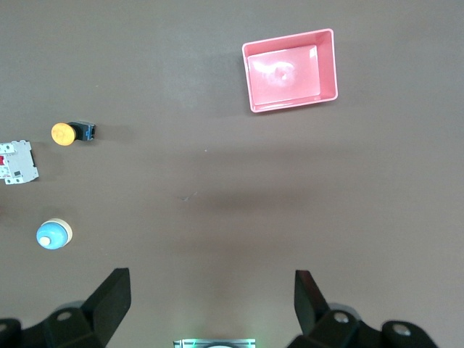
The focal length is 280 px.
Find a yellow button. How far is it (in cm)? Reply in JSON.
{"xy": [63, 133], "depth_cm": 47.6}
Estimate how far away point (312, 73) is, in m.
0.51
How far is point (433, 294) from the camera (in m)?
0.63
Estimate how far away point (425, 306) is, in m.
0.64
